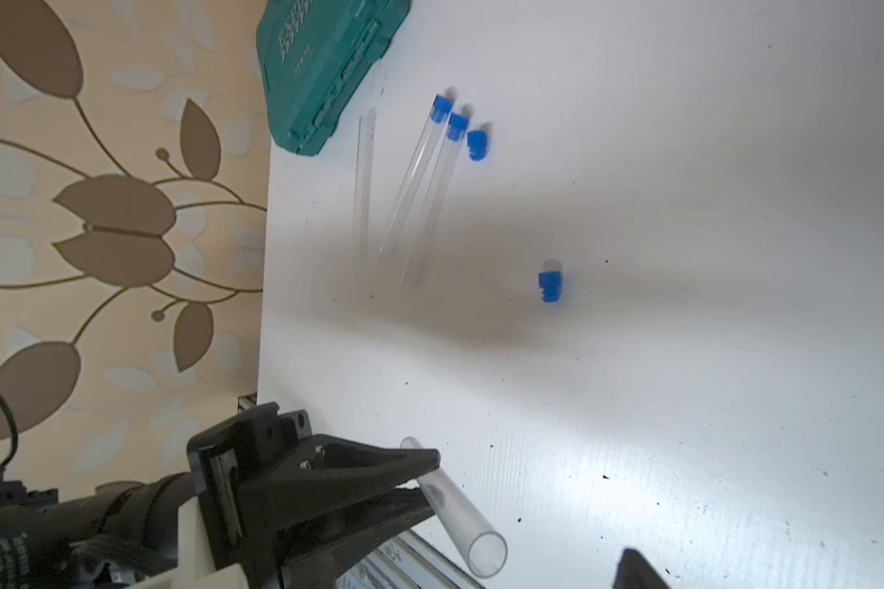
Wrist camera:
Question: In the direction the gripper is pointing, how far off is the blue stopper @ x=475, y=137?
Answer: That'd be 332 mm.

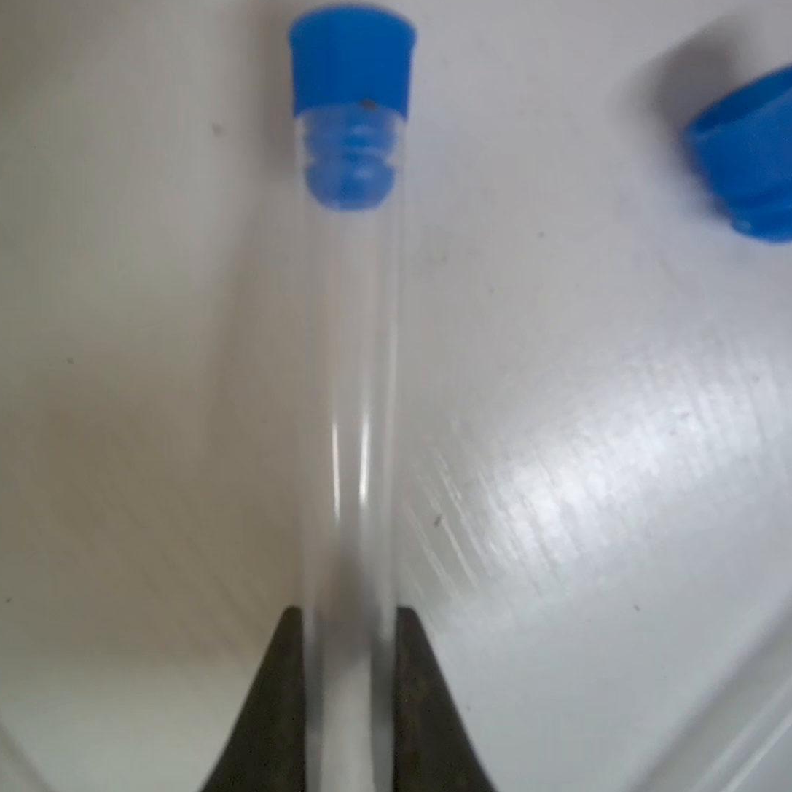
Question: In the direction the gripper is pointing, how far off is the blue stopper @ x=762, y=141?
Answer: That'd be 7 mm.

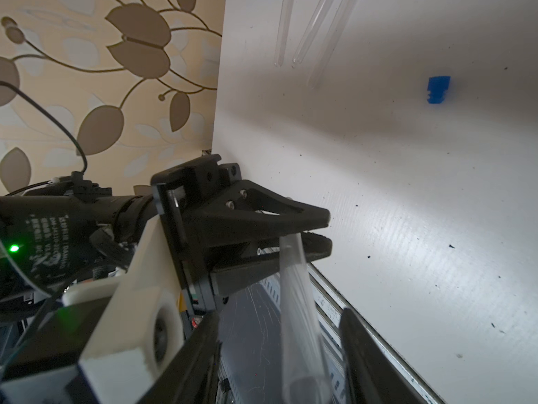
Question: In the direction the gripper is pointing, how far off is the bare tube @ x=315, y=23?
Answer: That'd be 323 mm.

